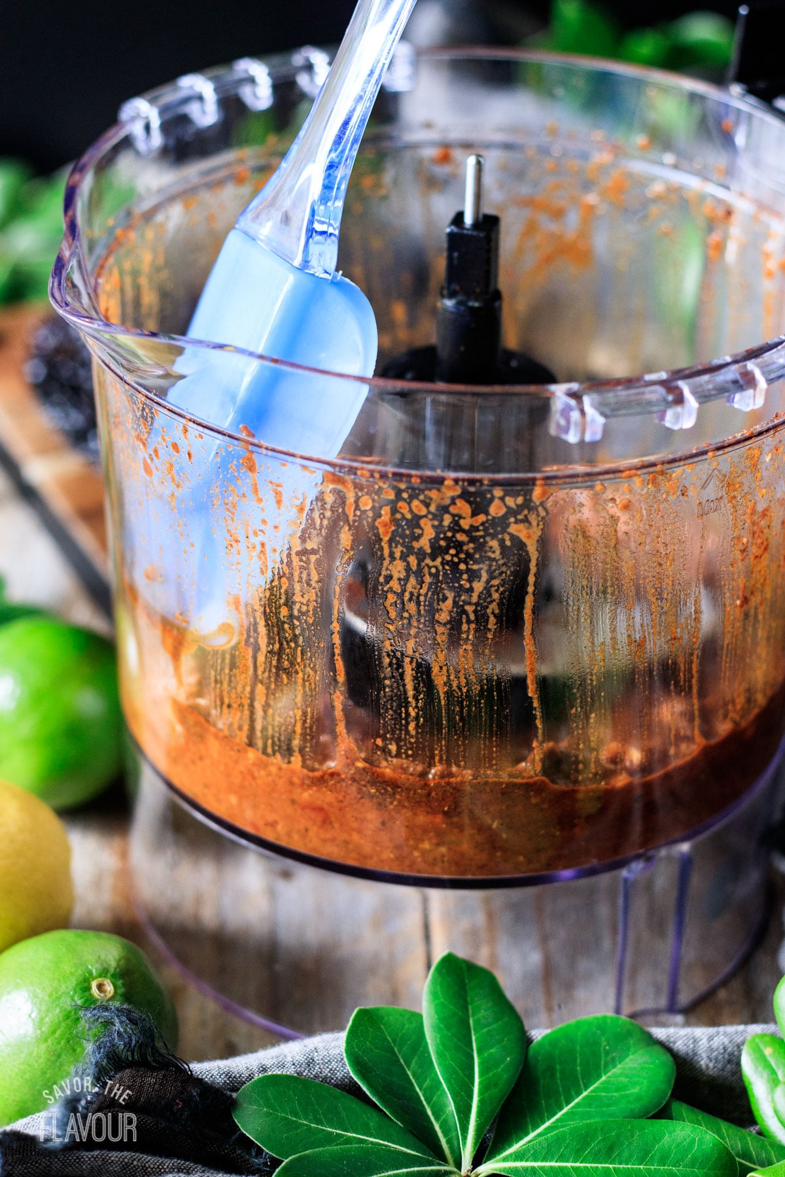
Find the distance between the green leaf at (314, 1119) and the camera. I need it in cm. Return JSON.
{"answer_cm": 43.3}

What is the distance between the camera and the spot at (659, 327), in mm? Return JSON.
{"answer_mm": 563}

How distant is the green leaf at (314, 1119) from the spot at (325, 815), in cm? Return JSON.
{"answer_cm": 7.1}

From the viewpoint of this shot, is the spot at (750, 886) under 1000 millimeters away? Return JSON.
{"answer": true}

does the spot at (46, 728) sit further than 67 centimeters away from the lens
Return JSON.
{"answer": false}

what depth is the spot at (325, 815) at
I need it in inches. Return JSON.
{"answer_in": 18.1}

